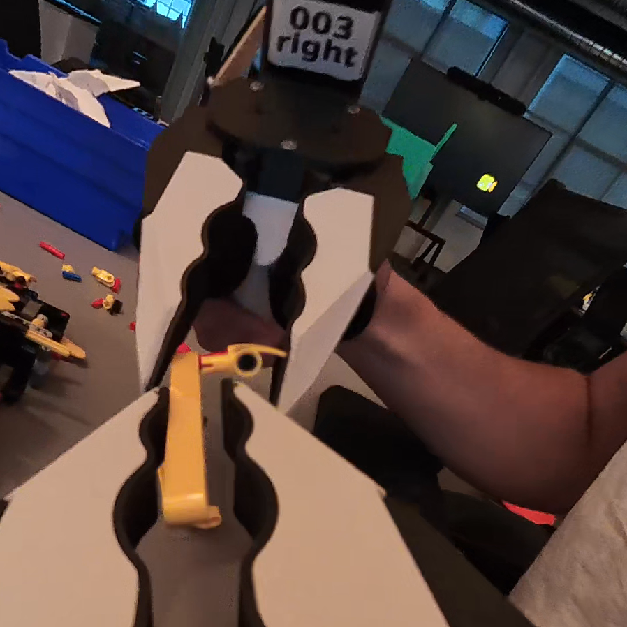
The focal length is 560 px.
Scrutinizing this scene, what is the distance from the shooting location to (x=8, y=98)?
522 millimetres

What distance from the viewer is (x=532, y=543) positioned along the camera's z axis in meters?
0.50

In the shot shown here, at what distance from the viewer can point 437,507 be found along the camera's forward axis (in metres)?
0.38

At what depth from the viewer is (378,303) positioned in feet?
1.19

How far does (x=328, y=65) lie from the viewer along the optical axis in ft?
0.84

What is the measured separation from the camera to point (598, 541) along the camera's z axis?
33.0 centimetres

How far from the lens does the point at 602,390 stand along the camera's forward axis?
422 mm

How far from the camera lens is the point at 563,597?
328 millimetres
